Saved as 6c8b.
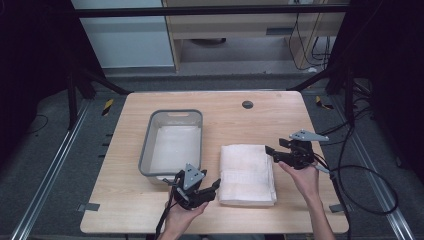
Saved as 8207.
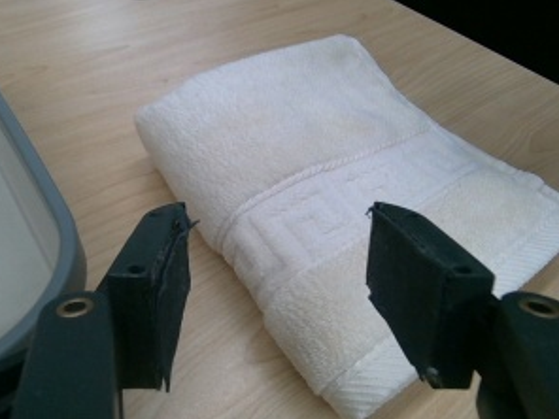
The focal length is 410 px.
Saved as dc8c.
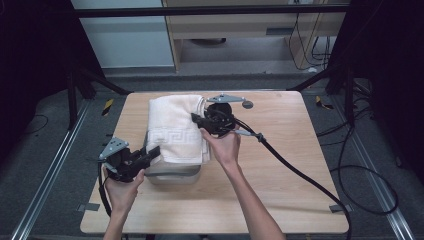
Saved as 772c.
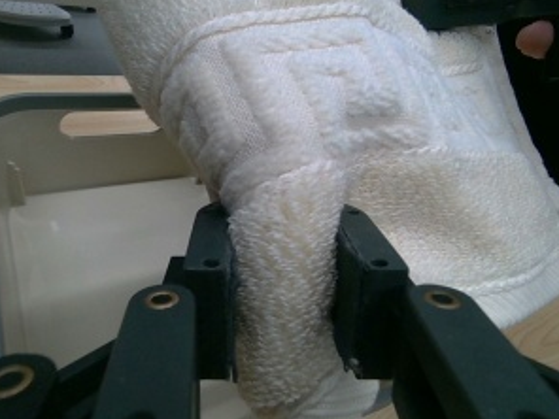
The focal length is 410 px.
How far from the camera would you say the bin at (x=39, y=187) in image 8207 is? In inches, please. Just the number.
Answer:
4.8
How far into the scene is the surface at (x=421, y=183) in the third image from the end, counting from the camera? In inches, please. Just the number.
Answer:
8.7
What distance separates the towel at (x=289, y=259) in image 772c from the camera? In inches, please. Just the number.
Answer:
3.4
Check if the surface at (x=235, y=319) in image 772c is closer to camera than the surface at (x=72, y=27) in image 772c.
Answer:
Yes
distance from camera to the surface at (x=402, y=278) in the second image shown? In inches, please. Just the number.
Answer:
3.4
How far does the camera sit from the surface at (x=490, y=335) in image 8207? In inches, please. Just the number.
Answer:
2.8
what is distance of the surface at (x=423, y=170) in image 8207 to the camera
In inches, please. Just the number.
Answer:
9.0
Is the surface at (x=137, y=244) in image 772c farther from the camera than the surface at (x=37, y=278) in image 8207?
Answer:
Yes
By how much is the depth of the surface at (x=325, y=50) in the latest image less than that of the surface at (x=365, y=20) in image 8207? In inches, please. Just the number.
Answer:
13.2
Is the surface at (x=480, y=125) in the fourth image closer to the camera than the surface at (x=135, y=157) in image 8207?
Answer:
Yes
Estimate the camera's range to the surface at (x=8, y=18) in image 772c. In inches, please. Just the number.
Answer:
57.9
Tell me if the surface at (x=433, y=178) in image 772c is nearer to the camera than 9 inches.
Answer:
Yes
